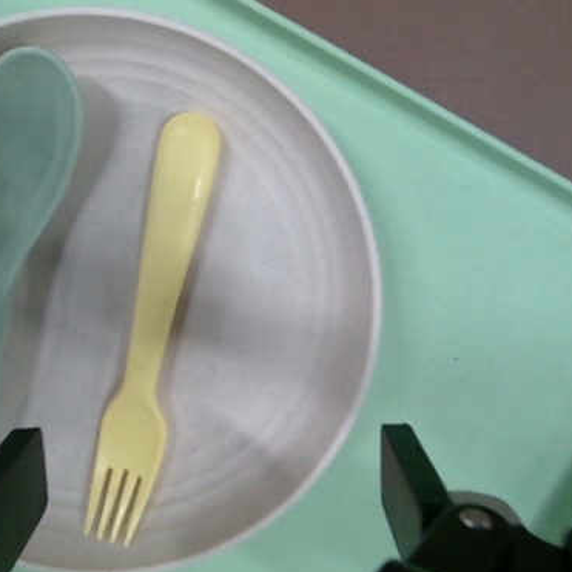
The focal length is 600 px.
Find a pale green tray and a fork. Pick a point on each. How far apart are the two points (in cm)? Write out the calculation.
Pale green tray: at (543, 315), depth ≈ 22.6 cm
Fork: at (134, 429), depth ≈ 22.5 cm
Gap across the image ≈ 16.1 cm
Depth gap = 22.6 − 22.5 = 0.1 cm
Distance = √(gap across the image² + depth gap²) = √(16.1² + 0.1²) = 16.1 cm
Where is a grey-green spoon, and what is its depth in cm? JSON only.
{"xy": [28, 110], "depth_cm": 20.5}
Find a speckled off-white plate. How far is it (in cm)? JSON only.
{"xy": [269, 364], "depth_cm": 22.9}
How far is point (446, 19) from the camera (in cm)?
21.9
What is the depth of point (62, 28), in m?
0.201
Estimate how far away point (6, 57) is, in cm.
19.8
